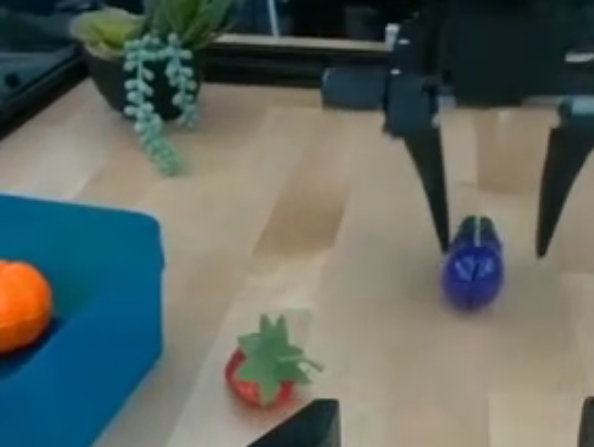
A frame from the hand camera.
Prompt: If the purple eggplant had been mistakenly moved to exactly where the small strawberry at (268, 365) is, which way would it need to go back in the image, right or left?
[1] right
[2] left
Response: 1

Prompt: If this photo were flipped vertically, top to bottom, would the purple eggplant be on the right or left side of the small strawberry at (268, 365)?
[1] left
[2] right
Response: 2

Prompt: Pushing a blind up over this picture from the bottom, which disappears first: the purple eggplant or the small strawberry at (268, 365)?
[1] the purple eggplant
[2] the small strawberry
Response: 2

